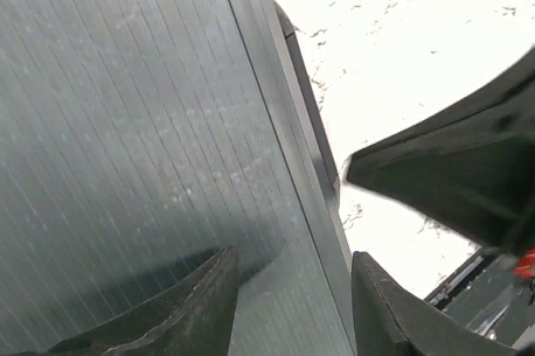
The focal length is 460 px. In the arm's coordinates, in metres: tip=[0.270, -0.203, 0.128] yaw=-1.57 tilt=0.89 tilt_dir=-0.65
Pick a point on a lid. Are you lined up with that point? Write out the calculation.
Lid: pixel (88, 130)
Where the gripper would land if lowered straight down: (272, 253)
Gap right in the image ≈ -0.056 m
Gap up in the image ≈ 0.044 m
Image right, in the arm's axes = (cos(yaw), sin(yaw)) = (cos(-1.57), sin(-1.57)) = (0.001, -1.000)
Image up, in the arm's axes = (-sin(yaw), cos(yaw)) = (1.000, 0.001)
Move = gap right · image right + gap up · image up = -0.056 · (0.001, -1.000) + 0.044 · (1.000, 0.001) = (0.044, 0.056) m
New position = tip + move = (0.270, -0.203) + (0.044, 0.056) = (0.314, -0.147) m
Length of the move = √(0.044² + 0.056²) = 0.071 m
Lined up (within 0.02 m)? 0.071 ≥ 0.02, so no
